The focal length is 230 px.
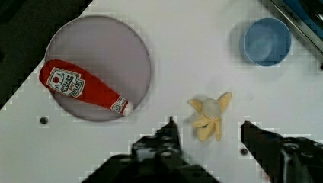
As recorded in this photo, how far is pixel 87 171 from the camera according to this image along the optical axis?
0.571 metres

